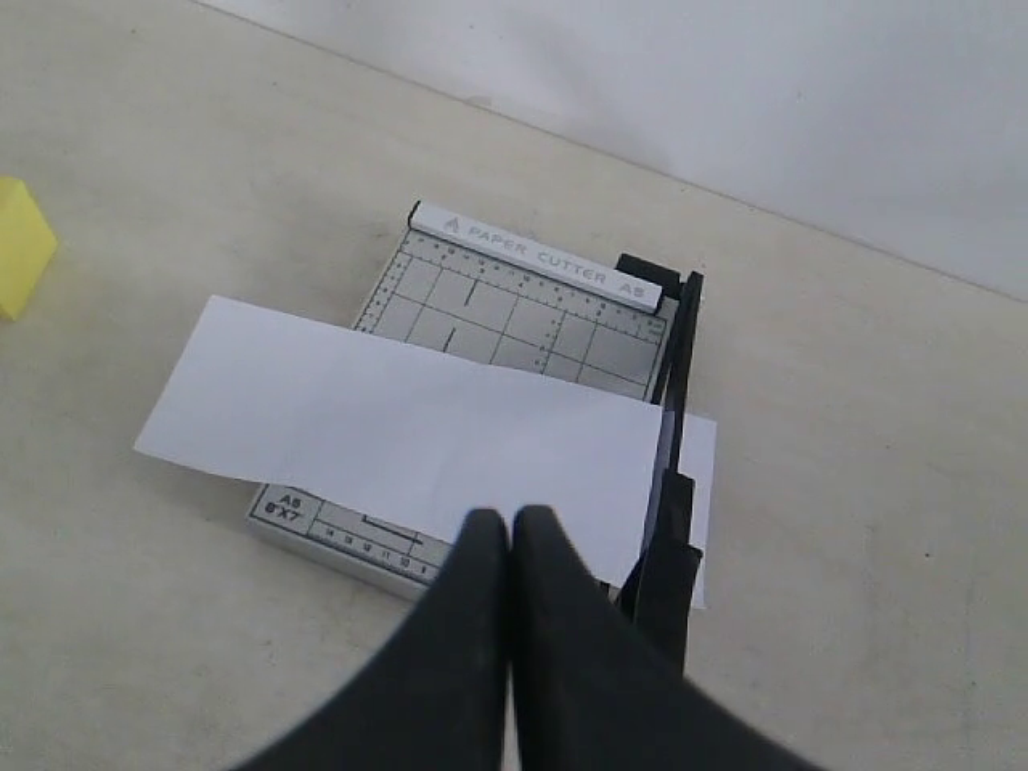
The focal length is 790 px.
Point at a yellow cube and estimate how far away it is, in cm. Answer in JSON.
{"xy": [26, 236], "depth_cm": 47.2}
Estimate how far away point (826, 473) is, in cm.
49.2
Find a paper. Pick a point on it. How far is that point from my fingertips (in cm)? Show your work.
Where the fingertips would meet: pixel (506, 567), depth ≈ 12.1 cm
Paper: pixel (408, 434), depth ≈ 43.1 cm
Forward = object depth − fingertip depth = 43.1 − 12.1 = 31.0 cm
Right of the fingertips ≈ -5.3 cm
Down from the fingertips ≈ 1.6 cm
Distance = √(forward² + right² + down²) = √(31.0² + (-5.3)² + 1.6²) = 31.5 cm
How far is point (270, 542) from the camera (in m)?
0.43
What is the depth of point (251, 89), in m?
0.60
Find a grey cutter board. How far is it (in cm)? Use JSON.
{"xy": [458, 301], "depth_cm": 48.0}
